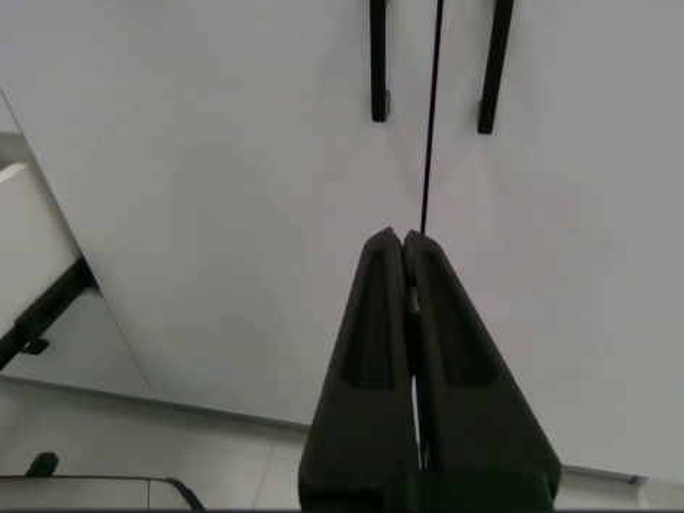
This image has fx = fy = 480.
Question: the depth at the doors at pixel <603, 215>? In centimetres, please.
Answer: 38.6 cm

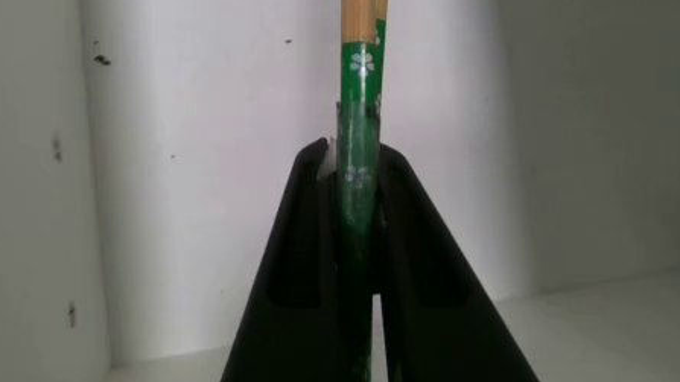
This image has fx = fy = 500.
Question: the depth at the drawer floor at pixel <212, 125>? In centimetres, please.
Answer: 24.6 cm

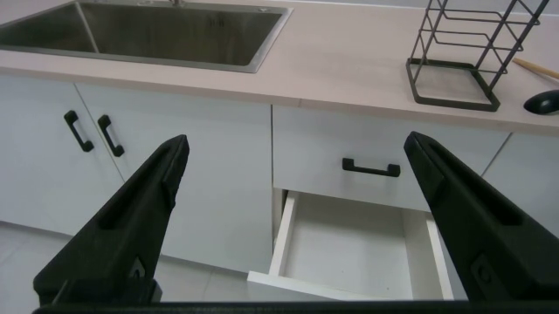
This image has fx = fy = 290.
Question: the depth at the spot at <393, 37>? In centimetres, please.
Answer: 66.5 cm

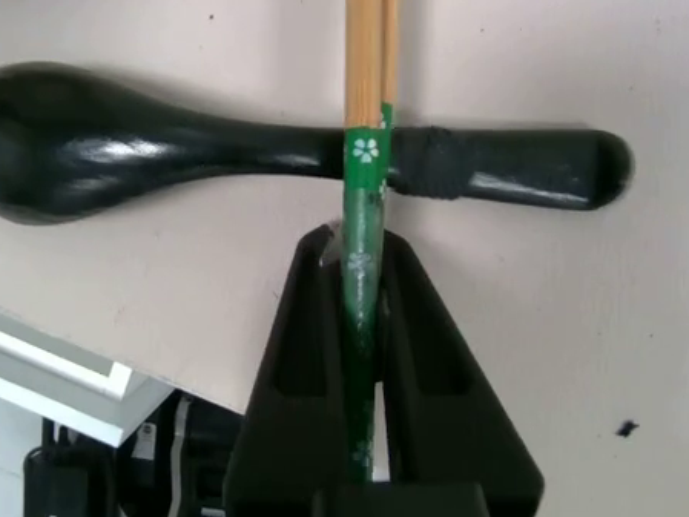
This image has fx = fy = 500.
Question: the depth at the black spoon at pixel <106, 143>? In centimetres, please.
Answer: 10.7 cm

